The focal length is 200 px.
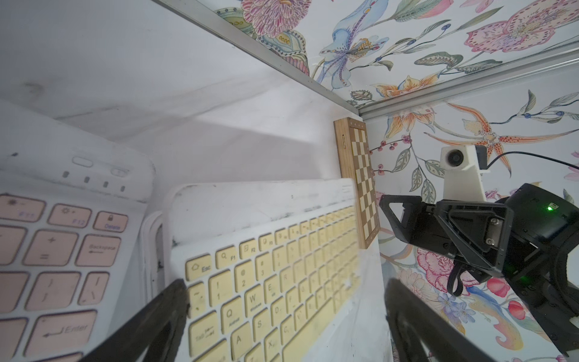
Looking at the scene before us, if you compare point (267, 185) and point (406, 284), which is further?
point (406, 284)

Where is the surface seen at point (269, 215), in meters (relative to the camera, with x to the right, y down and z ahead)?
(-0.013, 0.026, 0.146)

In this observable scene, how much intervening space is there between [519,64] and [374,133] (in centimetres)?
31.6

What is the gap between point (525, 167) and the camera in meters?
0.45

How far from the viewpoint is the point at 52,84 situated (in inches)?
4.06

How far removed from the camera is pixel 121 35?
0.13 m

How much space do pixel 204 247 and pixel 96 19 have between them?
0.464 feet

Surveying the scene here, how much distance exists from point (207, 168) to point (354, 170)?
293mm

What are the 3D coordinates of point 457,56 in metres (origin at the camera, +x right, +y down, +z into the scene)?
(0.341, -0.225, 0.405)

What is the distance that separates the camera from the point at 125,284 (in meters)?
0.12

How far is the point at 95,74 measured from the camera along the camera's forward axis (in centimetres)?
11.7

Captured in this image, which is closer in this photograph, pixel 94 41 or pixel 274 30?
pixel 94 41

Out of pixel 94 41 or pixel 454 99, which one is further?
pixel 454 99

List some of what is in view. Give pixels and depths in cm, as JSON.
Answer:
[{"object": "pink-keyed white keypad", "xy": [47, 251], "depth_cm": 9.4}]

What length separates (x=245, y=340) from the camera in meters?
0.12

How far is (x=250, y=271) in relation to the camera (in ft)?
0.42

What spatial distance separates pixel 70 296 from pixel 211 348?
7.3 centimetres

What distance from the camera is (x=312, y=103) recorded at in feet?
1.10
